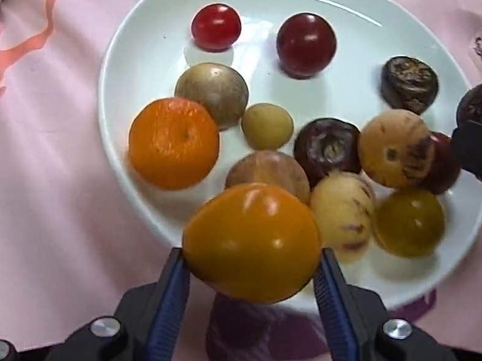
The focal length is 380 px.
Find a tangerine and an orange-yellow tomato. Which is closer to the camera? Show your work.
Tangerine: pixel (173, 142), depth ≈ 17.2 cm
Orange-yellow tomato: pixel (250, 241), depth ≈ 10.2 cm
Comparison: 10.2 < 17.2
Answer: orange-yellow tomato
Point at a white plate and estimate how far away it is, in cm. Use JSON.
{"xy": [152, 35], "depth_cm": 22.3}
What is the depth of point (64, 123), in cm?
20.3
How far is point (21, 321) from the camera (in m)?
0.153
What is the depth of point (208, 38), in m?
0.232
